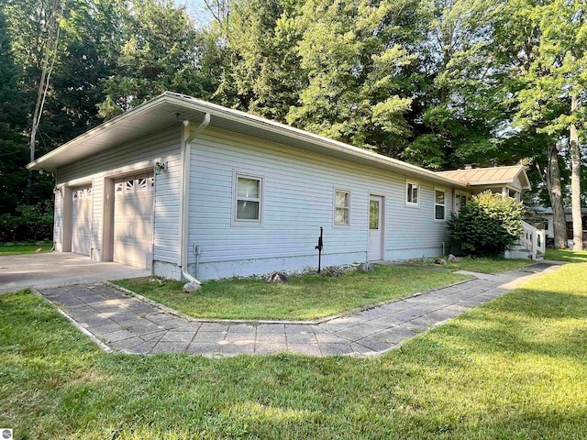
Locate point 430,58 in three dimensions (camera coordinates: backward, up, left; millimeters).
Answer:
(-20312, 9937, -8417)

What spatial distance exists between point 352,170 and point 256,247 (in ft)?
12.6

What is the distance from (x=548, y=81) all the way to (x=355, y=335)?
1950 centimetres

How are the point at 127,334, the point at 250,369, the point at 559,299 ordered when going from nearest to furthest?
the point at 250,369
the point at 127,334
the point at 559,299

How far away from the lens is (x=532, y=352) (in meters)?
3.13

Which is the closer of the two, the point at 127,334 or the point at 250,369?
the point at 250,369

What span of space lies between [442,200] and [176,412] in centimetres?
1306

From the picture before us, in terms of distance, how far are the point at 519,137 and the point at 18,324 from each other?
78.3 feet

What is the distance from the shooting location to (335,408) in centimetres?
208

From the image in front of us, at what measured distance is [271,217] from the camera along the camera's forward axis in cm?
722

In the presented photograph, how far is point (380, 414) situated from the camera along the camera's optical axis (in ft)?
6.63

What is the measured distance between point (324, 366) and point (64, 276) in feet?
18.3

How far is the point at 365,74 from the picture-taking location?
1895cm

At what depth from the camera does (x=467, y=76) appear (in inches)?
739

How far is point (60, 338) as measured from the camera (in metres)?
3.11

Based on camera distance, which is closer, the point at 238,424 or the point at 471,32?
the point at 238,424

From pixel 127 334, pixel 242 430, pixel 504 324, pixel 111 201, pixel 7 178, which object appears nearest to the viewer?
pixel 242 430

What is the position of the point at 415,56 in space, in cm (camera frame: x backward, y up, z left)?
(-1641, 812, -603)

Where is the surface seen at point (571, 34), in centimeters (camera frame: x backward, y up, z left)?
(-1647, 924, -1385)

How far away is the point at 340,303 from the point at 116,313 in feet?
9.53

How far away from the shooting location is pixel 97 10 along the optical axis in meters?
20.5

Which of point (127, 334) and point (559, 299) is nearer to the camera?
point (127, 334)

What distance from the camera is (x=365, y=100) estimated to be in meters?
17.3
